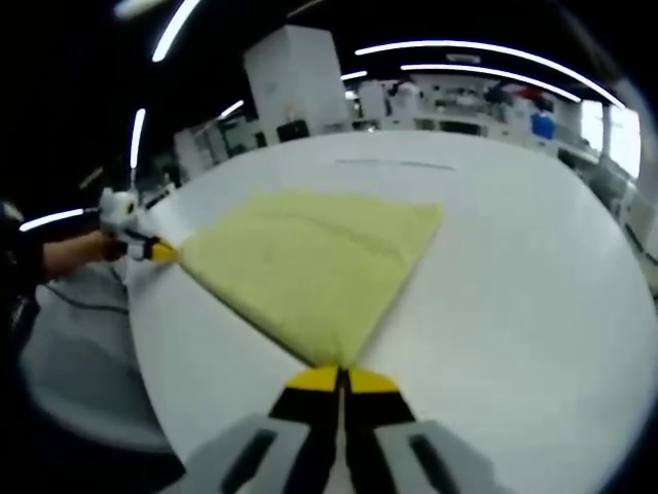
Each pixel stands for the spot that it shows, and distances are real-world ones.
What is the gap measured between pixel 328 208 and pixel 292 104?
2.93m

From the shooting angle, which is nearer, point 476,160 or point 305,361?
point 305,361

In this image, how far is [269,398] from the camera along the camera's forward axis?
11.3 cm

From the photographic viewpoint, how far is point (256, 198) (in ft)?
1.35

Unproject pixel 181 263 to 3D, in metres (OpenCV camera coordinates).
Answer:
(-0.247, 0.000, 0.278)

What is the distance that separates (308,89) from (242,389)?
10.440ft

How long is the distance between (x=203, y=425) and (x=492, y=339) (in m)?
0.21

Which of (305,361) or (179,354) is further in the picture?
(179,354)

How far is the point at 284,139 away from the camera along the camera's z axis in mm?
2481

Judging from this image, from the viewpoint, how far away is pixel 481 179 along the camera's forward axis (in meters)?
0.30

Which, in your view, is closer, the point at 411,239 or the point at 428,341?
the point at 428,341

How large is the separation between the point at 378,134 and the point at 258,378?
988mm

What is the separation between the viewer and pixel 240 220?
331mm

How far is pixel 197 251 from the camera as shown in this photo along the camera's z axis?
0.29 m

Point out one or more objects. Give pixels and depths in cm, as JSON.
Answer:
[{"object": "white table", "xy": [514, 309], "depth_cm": 11.9}, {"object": "yellow garment", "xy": [314, 263], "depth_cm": 19.3}]

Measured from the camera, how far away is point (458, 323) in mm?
127

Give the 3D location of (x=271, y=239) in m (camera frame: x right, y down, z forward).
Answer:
(-0.077, -0.030, 0.247)

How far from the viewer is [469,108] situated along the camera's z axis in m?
2.43
